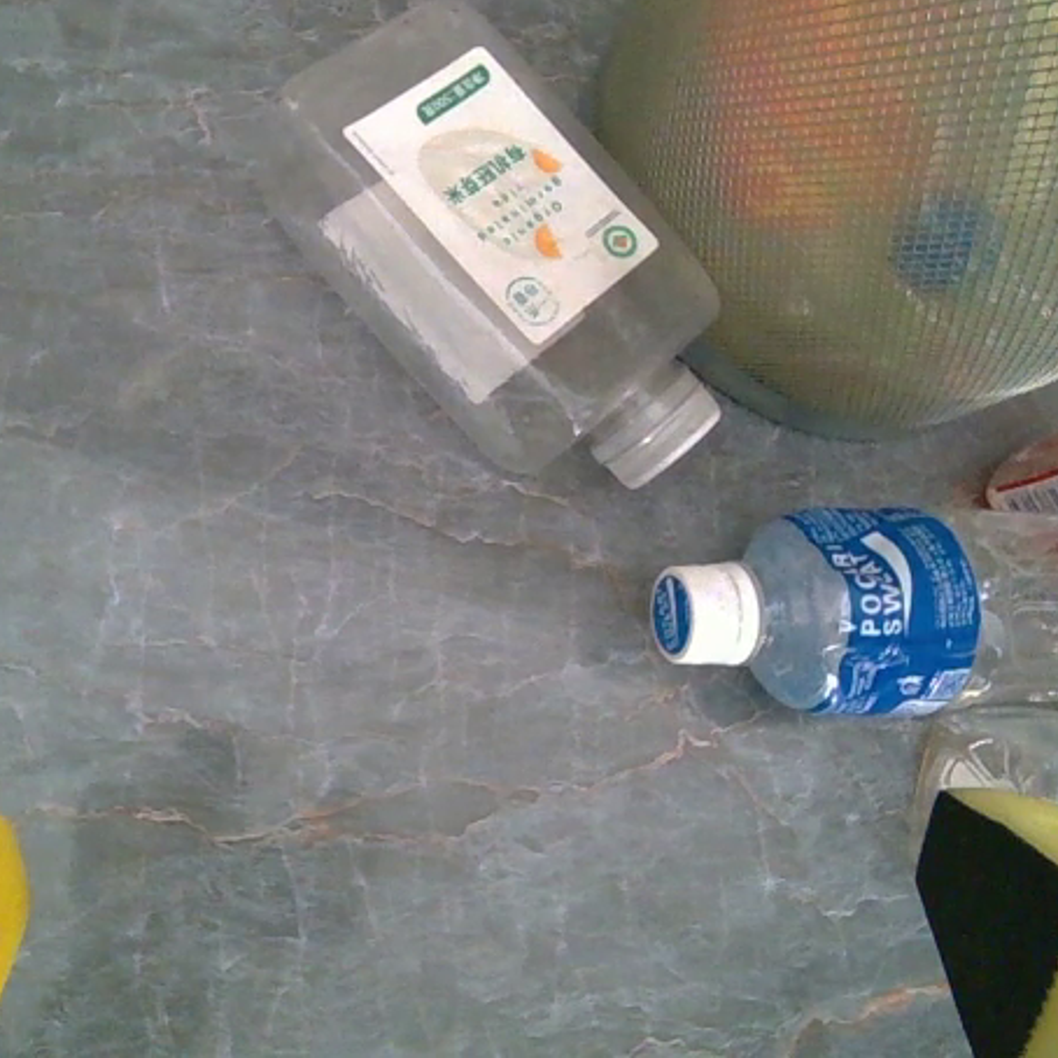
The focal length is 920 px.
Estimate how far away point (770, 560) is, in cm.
28.8
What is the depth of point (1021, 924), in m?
0.08
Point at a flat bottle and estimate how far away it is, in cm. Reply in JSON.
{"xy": [481, 231], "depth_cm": 27.5}
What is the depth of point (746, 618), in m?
0.27
